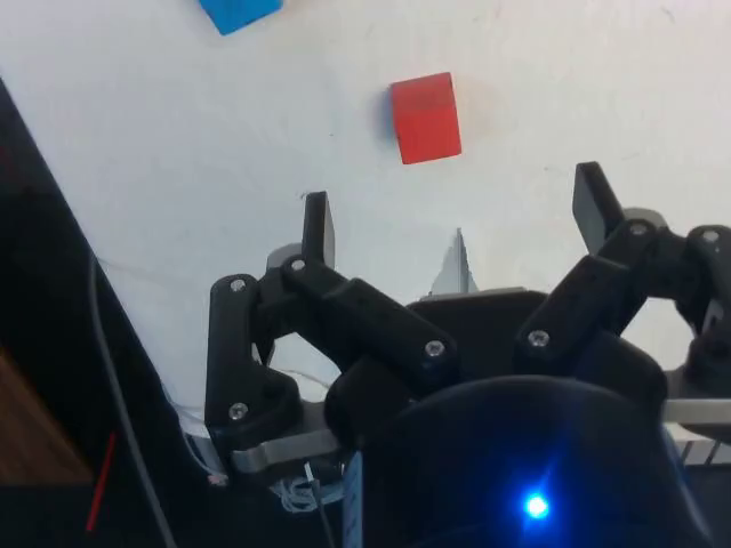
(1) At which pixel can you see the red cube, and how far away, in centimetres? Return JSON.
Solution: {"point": [427, 118], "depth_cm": 53.9}
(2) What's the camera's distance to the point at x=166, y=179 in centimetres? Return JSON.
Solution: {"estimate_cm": 64.9}
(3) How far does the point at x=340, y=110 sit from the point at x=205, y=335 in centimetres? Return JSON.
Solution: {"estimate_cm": 35.3}
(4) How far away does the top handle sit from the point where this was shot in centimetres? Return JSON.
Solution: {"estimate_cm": null}
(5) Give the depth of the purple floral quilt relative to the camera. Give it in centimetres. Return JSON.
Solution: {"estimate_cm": null}
